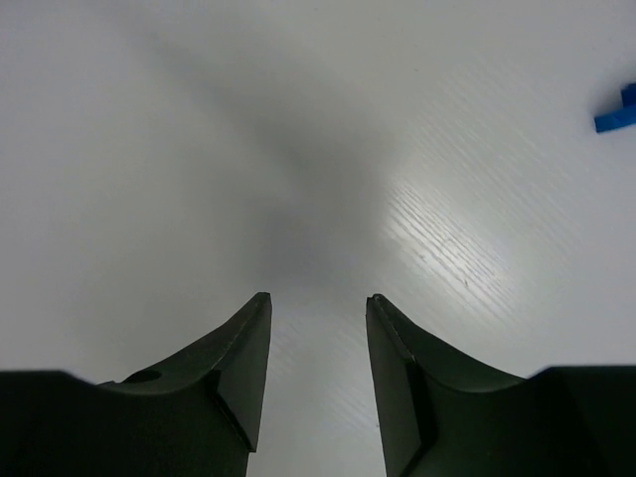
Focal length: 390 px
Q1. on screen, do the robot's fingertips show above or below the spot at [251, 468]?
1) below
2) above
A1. 2

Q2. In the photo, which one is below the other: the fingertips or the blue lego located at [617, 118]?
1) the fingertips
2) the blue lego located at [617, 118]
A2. 1

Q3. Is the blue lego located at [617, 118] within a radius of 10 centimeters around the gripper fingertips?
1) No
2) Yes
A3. 1

